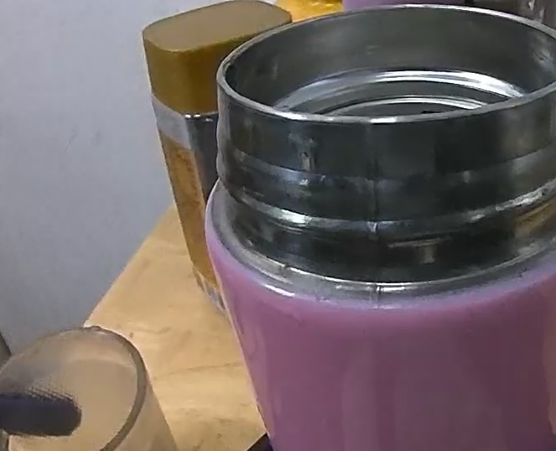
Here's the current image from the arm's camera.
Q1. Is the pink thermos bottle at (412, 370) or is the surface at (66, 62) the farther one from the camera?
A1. surface at (66, 62)

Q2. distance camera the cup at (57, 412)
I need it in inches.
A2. 8.3

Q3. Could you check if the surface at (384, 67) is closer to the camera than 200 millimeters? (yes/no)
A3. yes

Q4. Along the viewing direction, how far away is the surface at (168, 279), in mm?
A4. 380

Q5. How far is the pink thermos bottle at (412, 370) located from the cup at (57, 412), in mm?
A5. 181

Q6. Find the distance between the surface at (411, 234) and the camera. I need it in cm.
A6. 6.1

